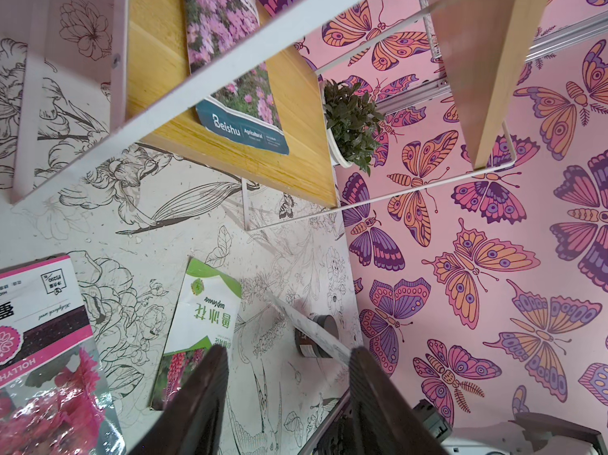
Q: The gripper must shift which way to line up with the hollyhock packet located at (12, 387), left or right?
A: left
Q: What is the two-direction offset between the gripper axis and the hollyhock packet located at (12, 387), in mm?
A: left: 196 mm, down: 106 mm
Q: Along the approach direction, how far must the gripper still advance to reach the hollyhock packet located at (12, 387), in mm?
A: around 55 mm
